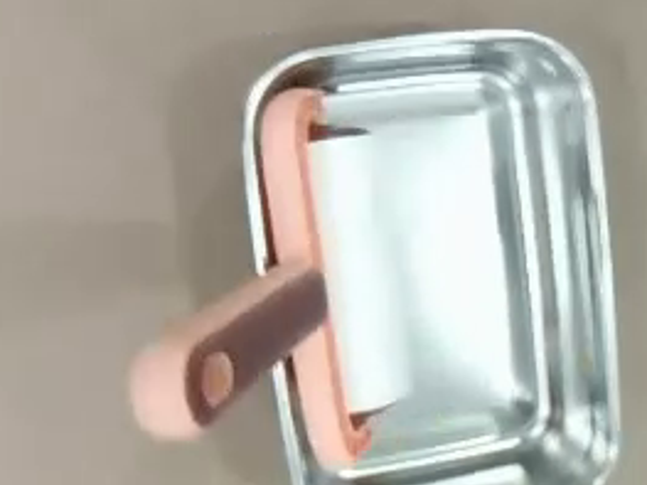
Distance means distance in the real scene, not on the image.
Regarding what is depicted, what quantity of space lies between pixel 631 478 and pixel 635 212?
0.411 feet

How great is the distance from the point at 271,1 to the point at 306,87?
0.063 m

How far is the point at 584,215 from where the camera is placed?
1.076ft

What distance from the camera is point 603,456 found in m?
0.323

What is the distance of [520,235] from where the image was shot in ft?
1.207

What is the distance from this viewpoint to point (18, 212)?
345mm

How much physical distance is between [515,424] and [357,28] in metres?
0.180

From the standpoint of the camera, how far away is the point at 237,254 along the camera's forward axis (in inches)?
14.09

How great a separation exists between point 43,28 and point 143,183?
0.245 ft

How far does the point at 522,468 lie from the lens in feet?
1.173

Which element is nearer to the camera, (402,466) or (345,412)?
(345,412)

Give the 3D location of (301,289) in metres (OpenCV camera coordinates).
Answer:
(-0.007, 0.014, 0.279)

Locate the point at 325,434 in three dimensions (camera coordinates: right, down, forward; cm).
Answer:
(0.0, 6.8, 31.2)

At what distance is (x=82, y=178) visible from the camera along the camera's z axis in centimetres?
34.7

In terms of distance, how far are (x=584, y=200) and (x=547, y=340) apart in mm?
72

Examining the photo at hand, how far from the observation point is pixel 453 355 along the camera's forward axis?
37.3 cm

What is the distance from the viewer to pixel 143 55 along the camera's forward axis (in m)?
0.345

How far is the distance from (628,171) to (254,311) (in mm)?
206

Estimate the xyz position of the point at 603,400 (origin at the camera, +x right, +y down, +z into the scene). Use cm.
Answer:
(10.7, 6.1, 32.8)
